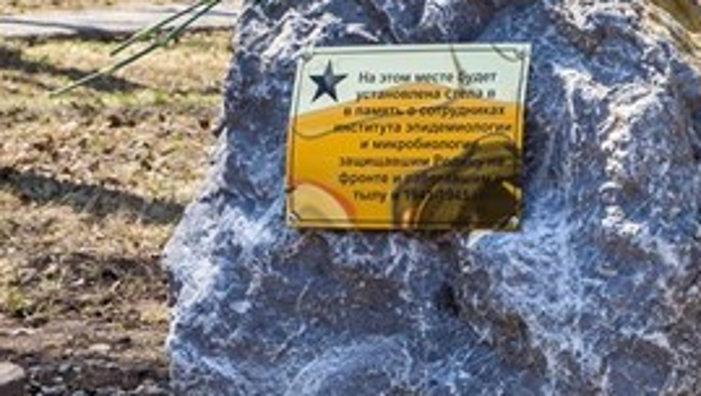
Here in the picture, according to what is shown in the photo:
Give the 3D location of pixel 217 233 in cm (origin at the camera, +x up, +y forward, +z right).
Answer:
(-8, 465, -29)

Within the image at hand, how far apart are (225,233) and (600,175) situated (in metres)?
0.89

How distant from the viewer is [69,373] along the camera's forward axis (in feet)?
20.7

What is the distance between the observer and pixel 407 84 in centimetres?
450

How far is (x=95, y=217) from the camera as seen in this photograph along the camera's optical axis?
872cm

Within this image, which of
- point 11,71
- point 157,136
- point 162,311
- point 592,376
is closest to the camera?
point 592,376

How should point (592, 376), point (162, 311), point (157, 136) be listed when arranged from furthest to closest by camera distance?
point (157, 136) → point (162, 311) → point (592, 376)

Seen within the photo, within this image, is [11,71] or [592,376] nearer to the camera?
[592,376]

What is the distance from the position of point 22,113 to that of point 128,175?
1885mm

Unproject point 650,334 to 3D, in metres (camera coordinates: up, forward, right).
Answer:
(-0.26, 4.04, 0.57)

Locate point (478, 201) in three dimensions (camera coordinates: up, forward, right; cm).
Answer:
(-1, 432, 26)

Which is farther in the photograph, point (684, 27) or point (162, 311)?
point (162, 311)

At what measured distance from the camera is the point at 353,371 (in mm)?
4435

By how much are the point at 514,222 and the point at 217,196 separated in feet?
2.49

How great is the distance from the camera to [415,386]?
14.3 ft

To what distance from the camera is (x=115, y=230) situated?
8473 mm

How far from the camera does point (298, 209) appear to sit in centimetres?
452

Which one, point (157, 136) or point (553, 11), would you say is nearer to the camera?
point (553, 11)

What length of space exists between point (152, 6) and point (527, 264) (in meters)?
14.5

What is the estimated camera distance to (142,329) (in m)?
6.92

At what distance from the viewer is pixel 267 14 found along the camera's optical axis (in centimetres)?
480

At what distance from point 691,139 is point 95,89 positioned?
8350 mm

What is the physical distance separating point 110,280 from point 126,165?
2294mm
